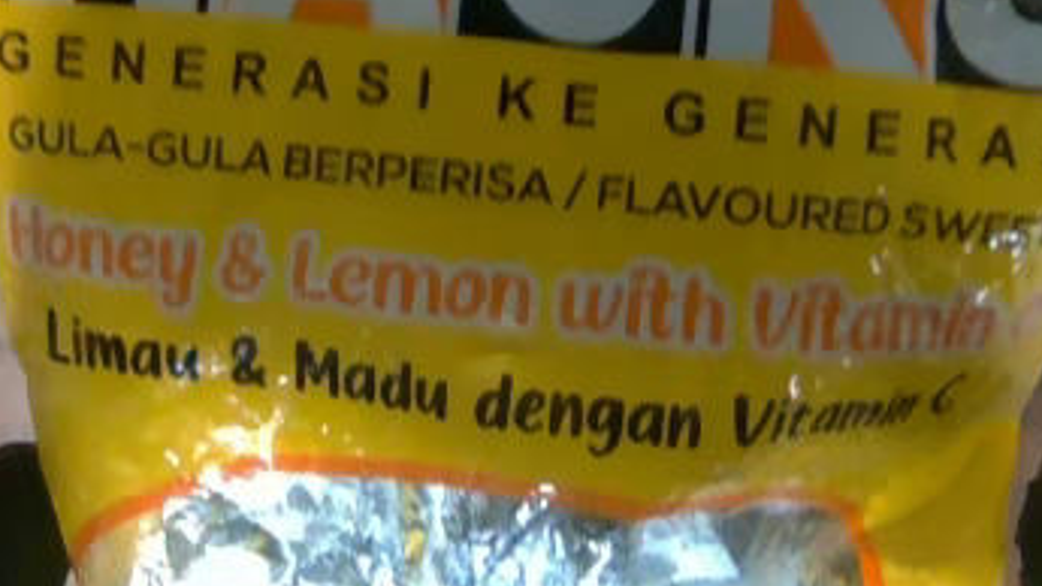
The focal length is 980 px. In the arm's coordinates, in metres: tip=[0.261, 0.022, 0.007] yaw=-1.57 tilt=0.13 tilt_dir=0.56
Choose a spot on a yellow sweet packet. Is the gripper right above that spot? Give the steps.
Yellow sweet packet: pixel (593, 1)
Spot straight below the gripper: (538, 524)
Error right in the image ≈ 0.004 m
Error up in the image ≈ 0.052 m
Image right, in the arm's axes = (cos(yaw), sin(yaw)) = (cos(-1.57), sin(-1.57)) = (0.001, -1.000)
Image up, in the arm's axes = (-sin(yaw), cos(yaw)) = (1.000, 0.001)
Move = error right × image right + error up × image up = 0.004 × (0.001, -1.000) + 0.052 × (1.000, 0.001) = (0.052, -0.004) m
Target = tip + move = (0.261, 0.022) + (0.052, -0.004) = (0.313, 0.018) m
Distance to move = √(0.052² + (-0.004)²) = 0.052 m
Lined up (within 0.02 m)? 0.052 ≥ 0.02, so no
